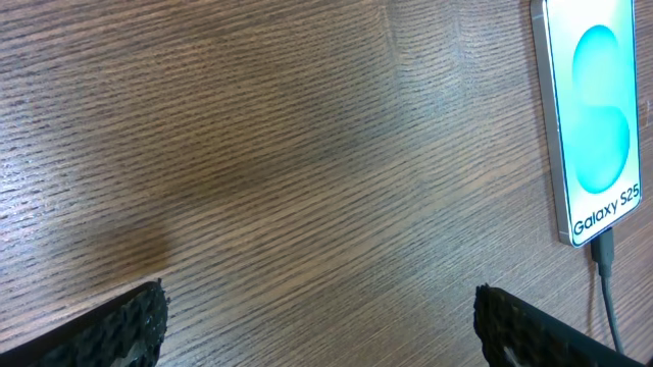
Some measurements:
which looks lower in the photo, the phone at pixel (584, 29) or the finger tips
The finger tips.
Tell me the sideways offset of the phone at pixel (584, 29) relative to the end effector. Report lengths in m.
Right: 0.133 m.
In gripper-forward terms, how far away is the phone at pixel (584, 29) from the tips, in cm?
11.6 cm.
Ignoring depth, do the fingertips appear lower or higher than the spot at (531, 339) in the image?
Higher.
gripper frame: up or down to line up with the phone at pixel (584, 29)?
Up.
